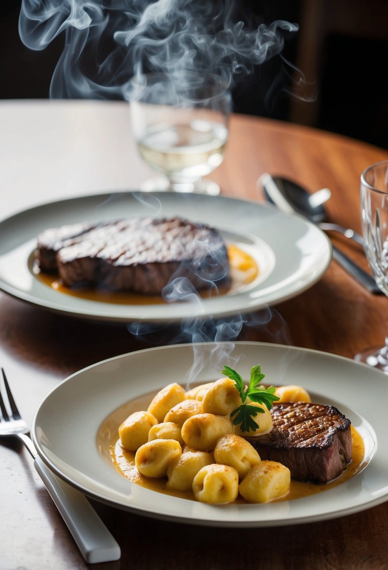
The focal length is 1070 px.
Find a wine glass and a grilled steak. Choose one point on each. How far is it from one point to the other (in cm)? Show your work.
Wine glass: at (181, 128), depth ≈ 127.5 cm
Grilled steak: at (134, 253), depth ≈ 102.5 cm
Gap in the image plane ≈ 16.1 cm
Depth gap = 127.5 − 102.5 = 25.0 cm
Straight-line distance = √(gap in the image plane² + depth gap²) = √(16.1² + 25.0²) = 29.7 cm
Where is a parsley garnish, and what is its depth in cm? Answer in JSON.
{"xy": [252, 395], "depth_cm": 75.0}
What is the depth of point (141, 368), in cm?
83.7
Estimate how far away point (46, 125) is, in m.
1.528
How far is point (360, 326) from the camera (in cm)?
97.7
